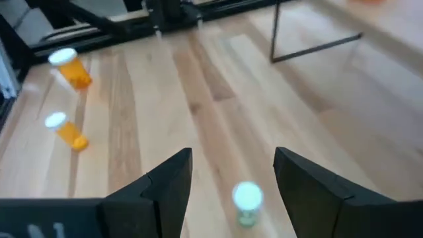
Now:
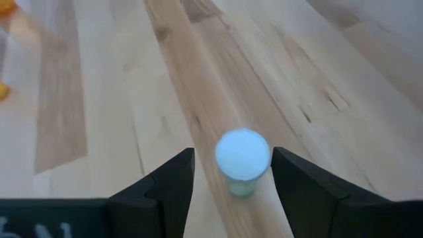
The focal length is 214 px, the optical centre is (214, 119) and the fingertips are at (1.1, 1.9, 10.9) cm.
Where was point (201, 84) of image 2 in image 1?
[221, 147]
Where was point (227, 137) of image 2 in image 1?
[237, 187]
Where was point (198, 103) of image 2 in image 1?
[219, 160]
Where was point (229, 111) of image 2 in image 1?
[239, 167]
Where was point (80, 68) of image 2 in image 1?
[137, 130]
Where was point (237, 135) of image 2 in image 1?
[244, 186]
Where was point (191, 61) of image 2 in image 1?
[214, 130]
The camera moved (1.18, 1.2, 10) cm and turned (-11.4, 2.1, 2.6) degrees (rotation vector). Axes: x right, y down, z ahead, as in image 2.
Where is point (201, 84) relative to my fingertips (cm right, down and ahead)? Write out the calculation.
Match in image 1: (221, 147)
Lens distortion: small
Corrected for the turn = (221, 147) rotated by (11.4, -2.1, -2.6) degrees = (213, 104)
Parallax in y = 104 - 84 = 20 px
Pixels from centre = 104 - 119 = -15 px
Depth = (focal length * move down - pixels from centre * move ahead) / parallax = (214 * 1.2 - (-15) * 10) / 20 = (256.8 - (-150)) / 20 = 406.8 / 20 = 20.3 cm
Right of the camera = (x - centre x) * depth / focal length = (201 - 214) * 20.3 / 214 = -1.2 cm
Down from the camera = (y - centre y) * depth / focal length = (84 - 119) * 20.3 / 214 = -3.3 cm
Offset = (right, down, depth) - fingertips = (-1.2, -3.3, 20.3) - (1.1, 1.9, 10.9) = (-2.3, -5.2, 9.4) cm
Would the fingertips close on that exact spot? no
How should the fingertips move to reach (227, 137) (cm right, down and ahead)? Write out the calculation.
Match in image 1: (237, 187)
Lens distortion: small
Corrected for the turn = (237, 187) rotated by (11.4, -2.1, -2.6) degrees = (230, 141)
Parallax in y = 141 - 137 = 4 px, too small to triangulate
Estimated depth ≈ 10.5 cm
Right of the camera = (x - centre x) * depth / focal length = (227 - 214) * 10.5 / 214 = 0.6 cm
Down from the camera = (y - centre y) * depth / focal length = (137 - 119) * 10.5 / 214 = 0.9 cm
Offset = (right, down, depth) - fingertips = (0.6, 0.9, 10.5) - (1.1, 1.9, 10.9) = (-0.5, -1.0, -0.4) cm
Would the fingertips close on that exact spot? maybe
